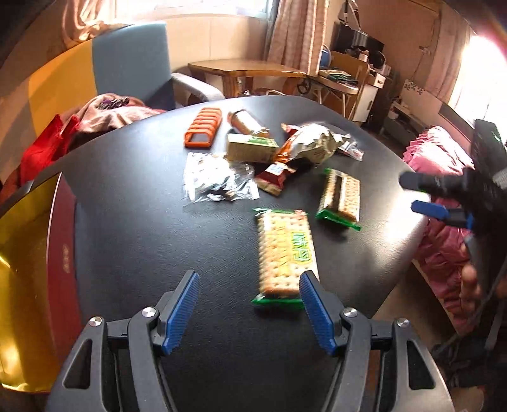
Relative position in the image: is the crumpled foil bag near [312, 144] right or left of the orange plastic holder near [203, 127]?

Right

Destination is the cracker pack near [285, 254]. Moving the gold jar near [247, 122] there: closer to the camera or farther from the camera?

Closer

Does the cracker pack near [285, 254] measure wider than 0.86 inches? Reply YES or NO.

YES

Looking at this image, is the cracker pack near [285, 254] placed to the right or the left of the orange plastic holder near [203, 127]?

Right

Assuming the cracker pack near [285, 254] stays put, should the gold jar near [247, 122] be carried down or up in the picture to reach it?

Down

